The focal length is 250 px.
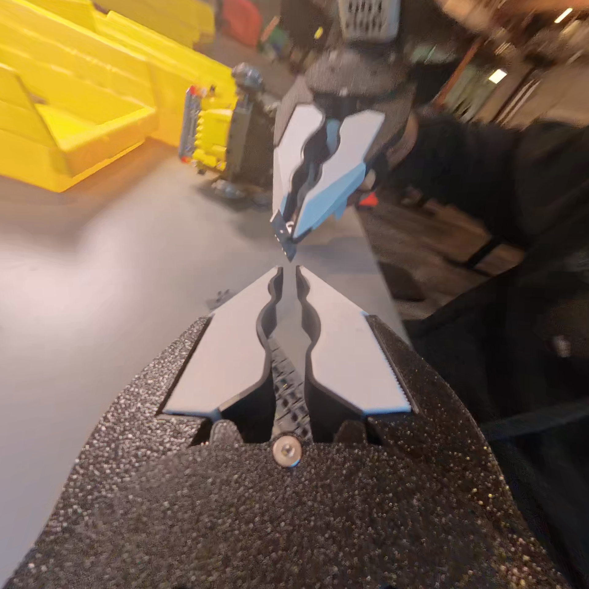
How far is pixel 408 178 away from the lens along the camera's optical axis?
1.087 ft

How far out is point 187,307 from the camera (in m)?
0.217

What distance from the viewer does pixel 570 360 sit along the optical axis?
0.197 metres

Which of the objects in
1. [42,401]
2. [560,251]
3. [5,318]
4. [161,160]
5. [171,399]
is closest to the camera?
[171,399]

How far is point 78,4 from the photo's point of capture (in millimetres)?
402

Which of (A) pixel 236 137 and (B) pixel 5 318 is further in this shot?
(A) pixel 236 137

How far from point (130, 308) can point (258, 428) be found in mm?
137

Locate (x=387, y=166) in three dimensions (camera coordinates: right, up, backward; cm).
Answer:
(7.0, 9.7, -18.7)

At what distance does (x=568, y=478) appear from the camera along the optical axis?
0.163 metres

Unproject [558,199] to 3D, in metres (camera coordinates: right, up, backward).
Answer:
(0.295, 0.106, -0.276)

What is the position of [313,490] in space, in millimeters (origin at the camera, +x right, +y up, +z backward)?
(3, -37, -47)

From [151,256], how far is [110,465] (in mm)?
225

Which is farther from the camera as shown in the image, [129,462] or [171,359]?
[171,359]

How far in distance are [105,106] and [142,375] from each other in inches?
18.08

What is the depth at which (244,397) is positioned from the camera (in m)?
0.067

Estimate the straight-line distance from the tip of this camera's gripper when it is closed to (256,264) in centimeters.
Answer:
14.4

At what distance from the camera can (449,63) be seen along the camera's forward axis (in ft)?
3.330

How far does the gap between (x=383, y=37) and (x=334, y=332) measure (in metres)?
0.218

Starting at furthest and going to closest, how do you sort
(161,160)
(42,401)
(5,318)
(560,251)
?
(161,160) > (560,251) > (5,318) > (42,401)

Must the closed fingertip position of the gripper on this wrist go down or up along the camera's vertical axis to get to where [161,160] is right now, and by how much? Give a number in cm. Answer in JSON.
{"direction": "up", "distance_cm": 18.4}

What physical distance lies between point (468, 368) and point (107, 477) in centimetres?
29.1

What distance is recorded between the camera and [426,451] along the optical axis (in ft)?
0.184

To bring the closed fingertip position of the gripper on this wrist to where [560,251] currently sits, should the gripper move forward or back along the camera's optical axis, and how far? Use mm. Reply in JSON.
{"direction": "forward", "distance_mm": 89}

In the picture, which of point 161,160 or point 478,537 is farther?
point 161,160

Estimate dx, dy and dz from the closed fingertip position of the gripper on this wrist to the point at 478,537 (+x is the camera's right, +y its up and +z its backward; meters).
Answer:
(0.031, -0.055, 0.111)

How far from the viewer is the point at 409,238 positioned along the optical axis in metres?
2.433

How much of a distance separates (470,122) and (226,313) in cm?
39.4
